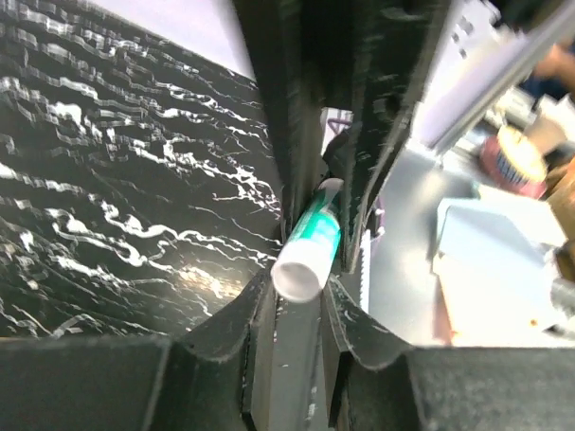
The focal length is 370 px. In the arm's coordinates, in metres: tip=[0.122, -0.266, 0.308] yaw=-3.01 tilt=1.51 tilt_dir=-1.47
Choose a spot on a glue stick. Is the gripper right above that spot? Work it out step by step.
Glue stick: pixel (301, 267)
Where the gripper would land: (299, 278)
Gap right in the picture ≈ -0.009 m
Gap up in the picture ≈ -0.010 m, ignoring height (the point only appears above the landing spot because of the viewpoint)
Picture right, in the arm's axes = (cos(yaw), sin(yaw)) = (cos(-3.01), sin(-3.01)) = (-0.991, -0.131)
Picture up, in the arm's axes = (-sin(yaw), cos(yaw)) = (0.131, -0.991)
Move = gap right × picture right + gap up × picture up = -0.009 × (-0.991, -0.131) + (-0.010) × (0.131, -0.991) = (0.008, 0.011) m
New position = tip + move = (0.122, -0.266) + (0.008, 0.011) = (0.130, -0.255) m
Length of the move = √(0.008² + 0.011²) = 0.014 m
Lined up (within 0.02 m)? 0.014 < 0.02, so yes
